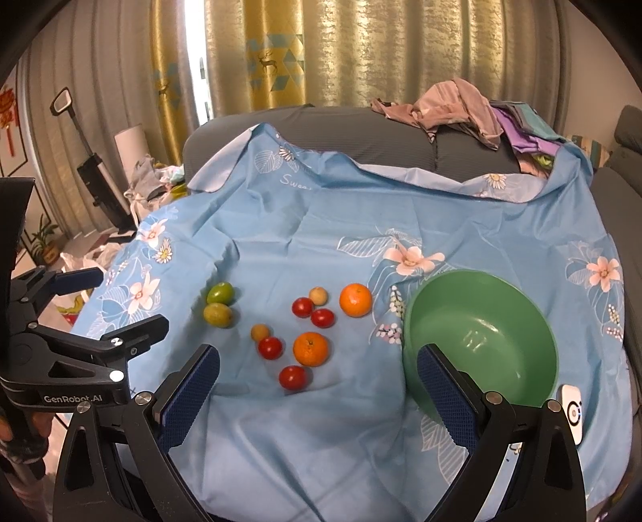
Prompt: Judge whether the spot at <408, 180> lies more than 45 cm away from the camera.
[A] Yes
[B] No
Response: A

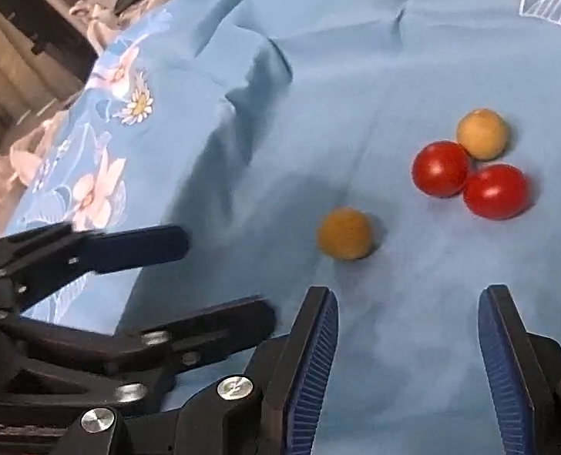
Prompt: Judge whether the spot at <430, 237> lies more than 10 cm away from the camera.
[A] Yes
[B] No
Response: A

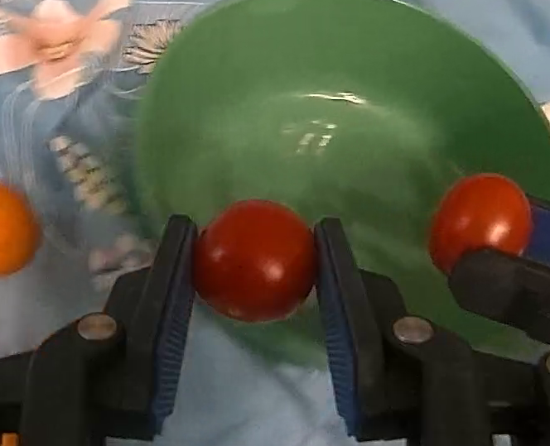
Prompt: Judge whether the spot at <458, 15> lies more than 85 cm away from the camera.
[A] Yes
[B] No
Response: B

